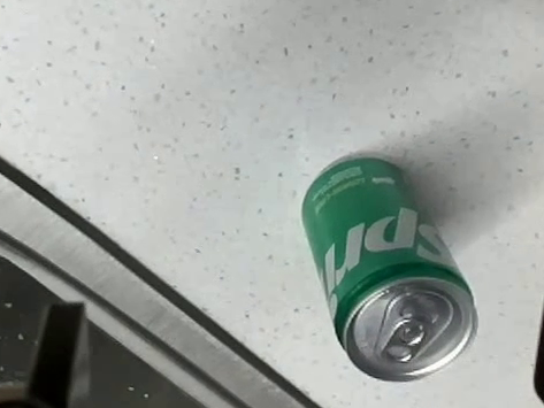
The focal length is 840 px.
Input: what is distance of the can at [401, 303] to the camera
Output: 34.7 centimetres
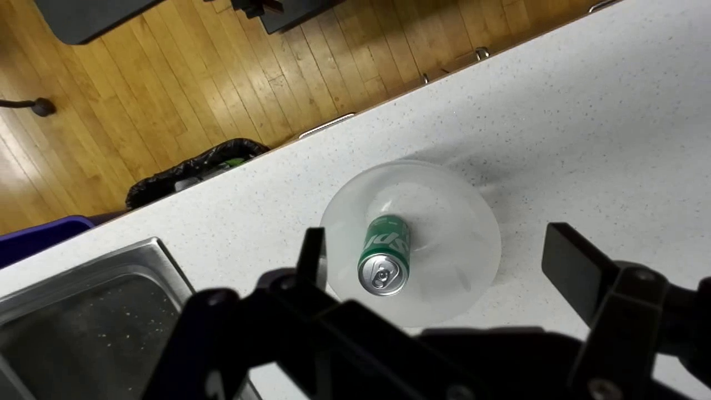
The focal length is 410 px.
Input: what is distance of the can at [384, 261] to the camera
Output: 41.6 centimetres
